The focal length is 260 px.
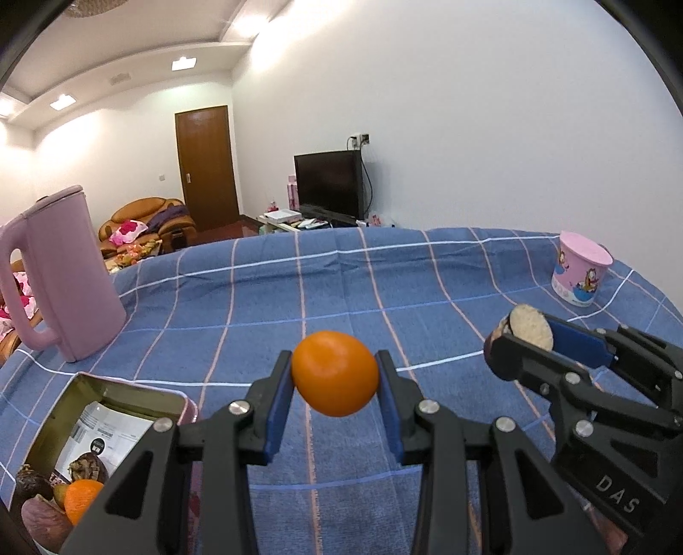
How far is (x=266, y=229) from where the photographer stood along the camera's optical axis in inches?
91.91

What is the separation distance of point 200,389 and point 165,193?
4.200 m

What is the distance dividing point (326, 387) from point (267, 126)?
123.91 inches

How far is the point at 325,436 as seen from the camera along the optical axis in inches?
6.33

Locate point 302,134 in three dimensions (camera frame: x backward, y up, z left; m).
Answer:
(-1.999, 1.390, 0.278)

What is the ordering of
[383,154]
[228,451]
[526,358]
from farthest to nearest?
1. [383,154]
2. [526,358]
3. [228,451]

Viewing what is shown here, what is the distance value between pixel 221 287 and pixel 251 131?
346.7 centimetres

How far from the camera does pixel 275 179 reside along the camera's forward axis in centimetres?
274.6

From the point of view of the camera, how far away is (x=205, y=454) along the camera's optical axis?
5.4 cm

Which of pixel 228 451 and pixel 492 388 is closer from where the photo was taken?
pixel 228 451

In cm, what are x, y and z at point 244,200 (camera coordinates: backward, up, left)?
(-392.7, 149.3, 147.6)

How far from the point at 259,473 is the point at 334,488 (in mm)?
50

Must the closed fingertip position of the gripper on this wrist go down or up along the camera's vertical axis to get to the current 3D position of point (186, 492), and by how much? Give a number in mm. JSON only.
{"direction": "down", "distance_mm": 26}

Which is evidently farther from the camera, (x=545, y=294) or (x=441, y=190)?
(x=441, y=190)

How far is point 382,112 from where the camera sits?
1265 millimetres

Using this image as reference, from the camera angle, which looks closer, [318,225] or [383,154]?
[383,154]

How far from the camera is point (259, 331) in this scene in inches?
10.69

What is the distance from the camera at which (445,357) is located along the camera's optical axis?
0.721ft

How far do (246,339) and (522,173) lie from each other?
1.146 metres

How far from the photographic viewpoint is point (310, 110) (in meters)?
1.787

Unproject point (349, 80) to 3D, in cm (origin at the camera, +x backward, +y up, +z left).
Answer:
(-133.5, 142.9, -10.2)

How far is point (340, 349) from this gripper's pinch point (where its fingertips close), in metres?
0.030

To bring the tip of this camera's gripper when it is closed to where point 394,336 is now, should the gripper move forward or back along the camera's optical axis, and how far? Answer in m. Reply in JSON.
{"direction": "forward", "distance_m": 0.123}

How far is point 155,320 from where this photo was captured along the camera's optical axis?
0.291 metres

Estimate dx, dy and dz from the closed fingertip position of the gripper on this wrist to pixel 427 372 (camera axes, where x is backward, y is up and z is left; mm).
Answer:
(-77, -35, -80)

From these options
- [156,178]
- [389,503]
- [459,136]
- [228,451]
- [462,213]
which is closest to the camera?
[228,451]

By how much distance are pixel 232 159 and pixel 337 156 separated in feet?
9.971
